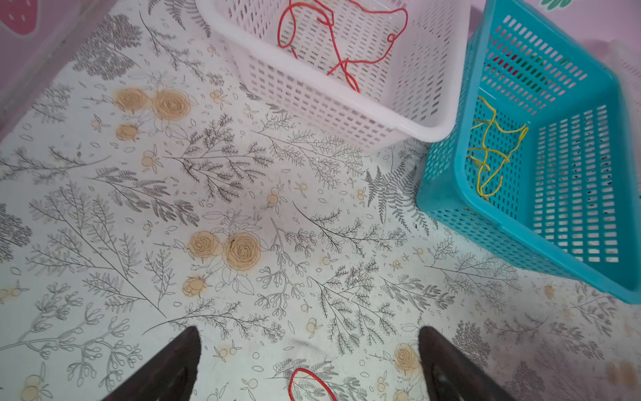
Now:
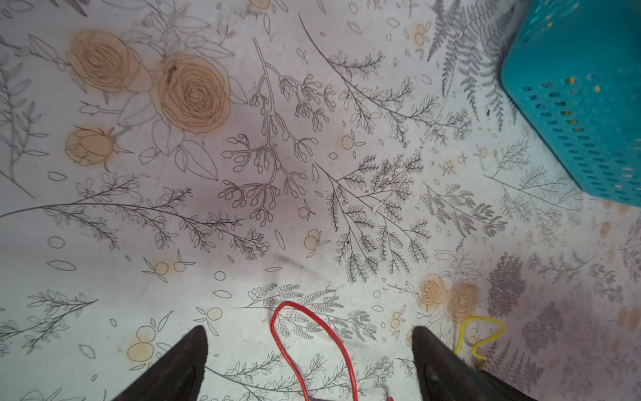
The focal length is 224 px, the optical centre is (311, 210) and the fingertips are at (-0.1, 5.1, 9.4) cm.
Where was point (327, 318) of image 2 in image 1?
[327, 384]
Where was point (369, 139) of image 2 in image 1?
[339, 256]
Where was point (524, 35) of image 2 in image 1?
[427, 179]
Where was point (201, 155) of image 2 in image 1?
[246, 281]
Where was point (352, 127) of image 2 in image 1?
[328, 251]
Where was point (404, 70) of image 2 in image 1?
[354, 214]
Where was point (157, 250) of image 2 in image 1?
[221, 341]
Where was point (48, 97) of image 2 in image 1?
[178, 265]
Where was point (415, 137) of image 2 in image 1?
[369, 250]
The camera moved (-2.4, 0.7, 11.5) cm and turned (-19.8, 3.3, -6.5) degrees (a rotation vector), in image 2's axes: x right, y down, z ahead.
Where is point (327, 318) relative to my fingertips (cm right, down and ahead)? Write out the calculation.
Match in image 1: (327, 384)
Lens distortion: small, but non-square pixels can throw off triangulation
Depth by eye ≈ 16.4 cm
Right of the camera ≈ 1.2 cm
Down from the camera ≈ 7.4 cm
From the fingertips = (right, down, depth) − fingertips = (1.2, 7.4, 16.4) − (-0.1, 5.1, 9.4) = (1.3, 2.3, 7.0) cm
Would the fingertips close on that exact spot? no
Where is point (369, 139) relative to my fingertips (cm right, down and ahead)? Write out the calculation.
Match in image 1: (339, 256)
Lens distortion: small
Corrected for the turn = (339, 256) rotated by (19.8, -3.3, 6.5) degrees = (325, 180)
Shift in x = 325 − 369 = -44 px
Pixels from centre = 325 − 311 = 14 px
Depth = (focal length × move right − pixels from centre × move ahead) / shift = (224 × (-2.4) − 14 × 11.5) / (-44) = (-537.6 − 161) / (-44) = -698.6 / (-44) = 15.9 cm
Right of the camera ≈ 4.1 cm
Down from the camera ≈ -4.7 cm
From the fingertips = (right, down, depth) − fingertips = (4.1, -4.7, 15.9) − (-0.1, 5.1, 9.4) = (4.2, -9.8, 6.5) cm
Would the fingertips close on that exact spot? no
